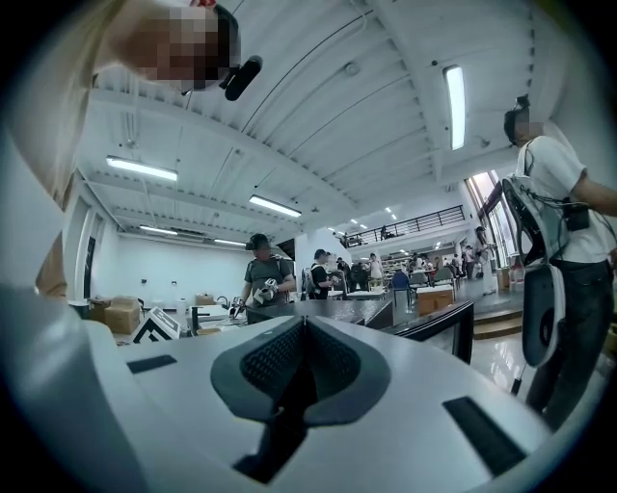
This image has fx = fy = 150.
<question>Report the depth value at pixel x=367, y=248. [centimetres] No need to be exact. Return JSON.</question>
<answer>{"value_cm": 496}</answer>
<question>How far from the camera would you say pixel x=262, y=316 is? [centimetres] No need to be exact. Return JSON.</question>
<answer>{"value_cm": 37}</answer>
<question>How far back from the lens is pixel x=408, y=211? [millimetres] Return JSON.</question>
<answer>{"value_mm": 4107}</answer>
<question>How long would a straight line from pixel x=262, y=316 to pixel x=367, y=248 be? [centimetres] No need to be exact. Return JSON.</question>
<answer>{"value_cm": 510}</answer>
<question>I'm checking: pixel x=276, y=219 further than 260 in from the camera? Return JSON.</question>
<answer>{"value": false}</answer>
